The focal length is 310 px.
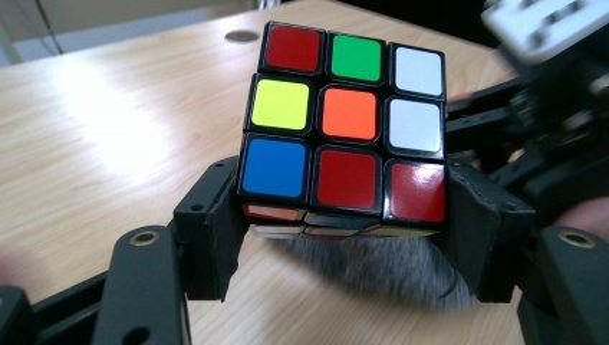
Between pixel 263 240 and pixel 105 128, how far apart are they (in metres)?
0.183

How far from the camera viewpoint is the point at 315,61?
0.095m

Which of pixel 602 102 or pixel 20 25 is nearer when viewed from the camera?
pixel 602 102

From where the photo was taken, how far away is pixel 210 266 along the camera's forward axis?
0.076 meters

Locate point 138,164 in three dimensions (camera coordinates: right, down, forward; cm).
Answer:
(-12.5, -0.5, 23.6)

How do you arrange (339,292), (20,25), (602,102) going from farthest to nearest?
(20,25) > (339,292) > (602,102)

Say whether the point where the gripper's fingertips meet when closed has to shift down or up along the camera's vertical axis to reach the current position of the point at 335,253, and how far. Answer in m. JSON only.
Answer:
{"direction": "down", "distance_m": 0.043}

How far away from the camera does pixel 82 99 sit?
298mm

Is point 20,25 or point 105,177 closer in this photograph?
point 105,177

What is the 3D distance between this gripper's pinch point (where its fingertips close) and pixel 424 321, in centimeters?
10.0

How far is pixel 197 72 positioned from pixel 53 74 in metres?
0.150

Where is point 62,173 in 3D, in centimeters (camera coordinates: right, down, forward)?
(-17.5, 0.1, 22.5)

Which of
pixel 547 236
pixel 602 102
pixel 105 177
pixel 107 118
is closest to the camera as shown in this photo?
pixel 547 236

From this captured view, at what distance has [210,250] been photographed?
0.075m

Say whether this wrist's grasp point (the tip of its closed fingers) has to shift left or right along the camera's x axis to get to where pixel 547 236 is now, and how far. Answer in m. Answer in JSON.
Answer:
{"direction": "right", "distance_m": 0.043}

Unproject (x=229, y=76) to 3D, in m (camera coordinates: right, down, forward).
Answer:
(-0.083, -0.106, 0.348)

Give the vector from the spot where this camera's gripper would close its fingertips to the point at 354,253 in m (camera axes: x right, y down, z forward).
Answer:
(0.020, 0.043, 0.075)

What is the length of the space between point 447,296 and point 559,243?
0.121 meters

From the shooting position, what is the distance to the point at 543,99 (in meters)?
0.150

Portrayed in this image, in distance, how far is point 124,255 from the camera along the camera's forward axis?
2.56 inches

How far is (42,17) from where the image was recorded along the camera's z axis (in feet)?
3.798

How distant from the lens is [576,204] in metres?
0.135

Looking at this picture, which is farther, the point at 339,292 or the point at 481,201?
the point at 339,292

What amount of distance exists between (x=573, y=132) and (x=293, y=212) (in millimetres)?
136

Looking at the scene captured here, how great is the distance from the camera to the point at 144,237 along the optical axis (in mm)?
73

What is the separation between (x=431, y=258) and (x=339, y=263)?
56 mm

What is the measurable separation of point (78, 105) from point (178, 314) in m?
0.318
